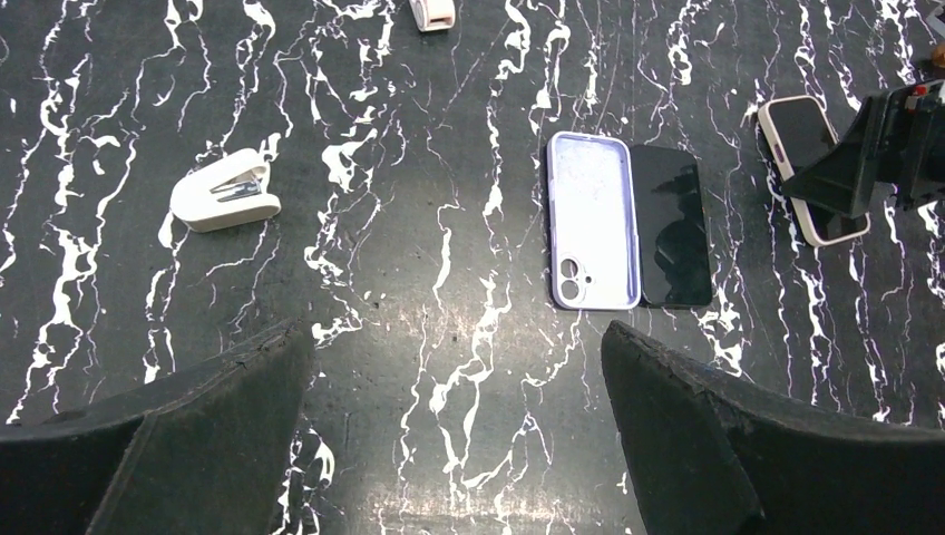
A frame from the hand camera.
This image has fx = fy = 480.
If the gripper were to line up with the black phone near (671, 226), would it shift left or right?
right
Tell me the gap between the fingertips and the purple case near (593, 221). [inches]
about 11.3 inches
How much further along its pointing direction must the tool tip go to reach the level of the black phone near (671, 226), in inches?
about 8.6 inches
